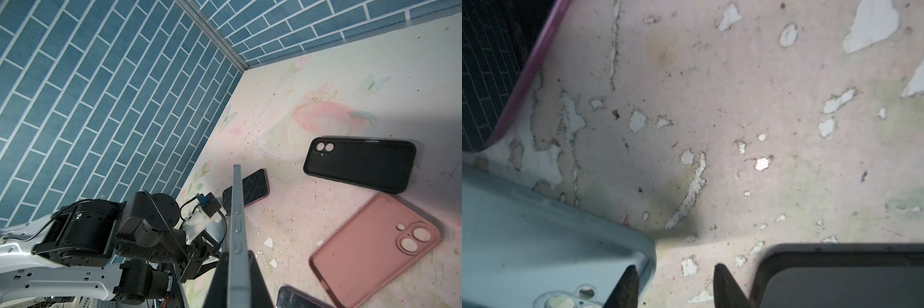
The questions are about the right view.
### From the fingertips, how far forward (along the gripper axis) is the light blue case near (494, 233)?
0.4in

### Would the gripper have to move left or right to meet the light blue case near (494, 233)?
left

